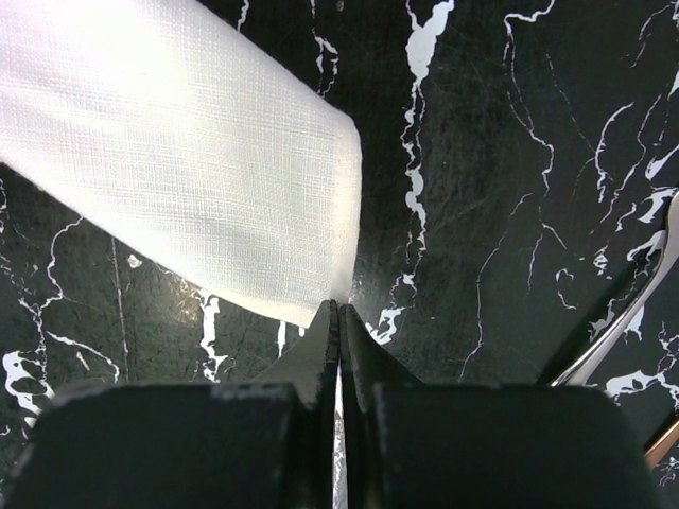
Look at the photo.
Q: Could you estimate how far the spot at pixel <254, 345> is from the camera in centimeters?
A: 20.4
Q: Does the gap between the lens and the spot at pixel <420, 79> exceed 29 centimetres? (Y/N)
A: N
Q: Given 25 centimetres, is the spot at pixel <607, 207> nearer the camera than that? (Y/N)
A: Y
Q: I want to know how far the spot at pixel <507, 113> is from the camera. (in centimeters)
A: 16.6
